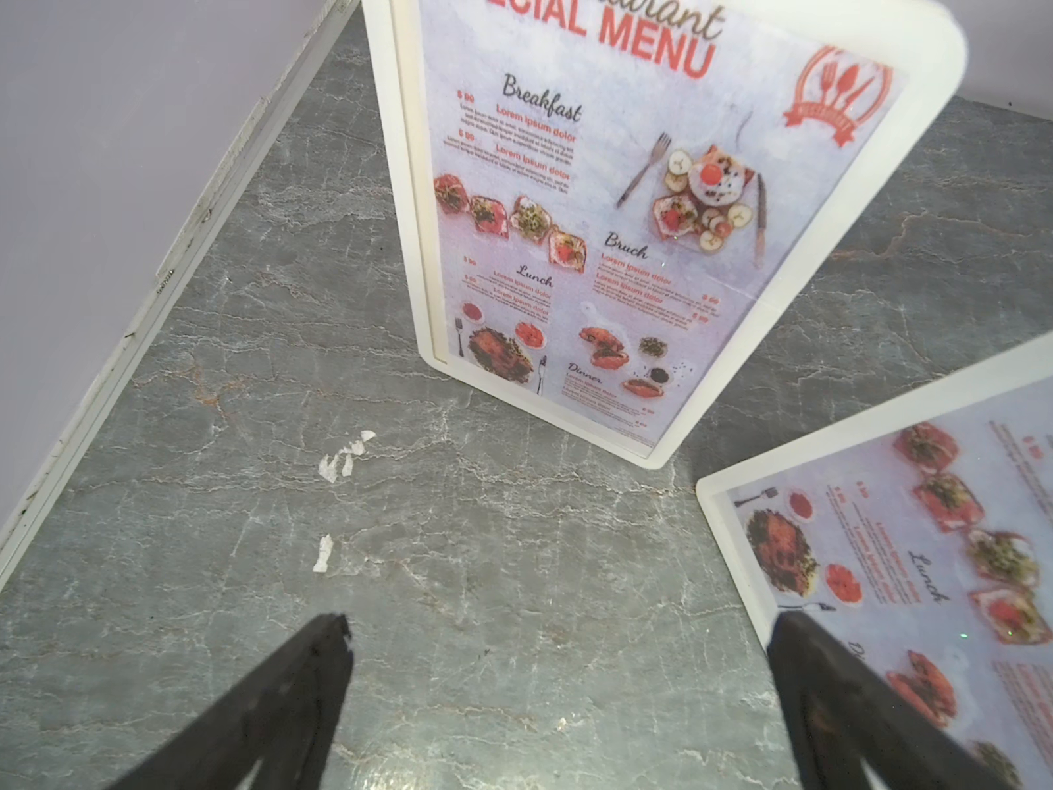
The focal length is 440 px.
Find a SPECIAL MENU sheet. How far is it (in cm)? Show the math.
Location: (646, 138)
Edge pixels: (425, 94), (777, 267)
Apparent size = sqrt((777 - 425)**2 + (267 - 94)**2) = 392 px
Actual size ~ 13.6 cm
Depth = focal length * actual size / apparent size = 440 * 13.6 / 392 = 15.3 cm
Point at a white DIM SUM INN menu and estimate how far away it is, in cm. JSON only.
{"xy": [971, 538], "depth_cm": 15.2}
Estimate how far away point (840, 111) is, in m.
0.12
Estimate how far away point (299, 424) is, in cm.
28.3
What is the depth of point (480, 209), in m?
0.18
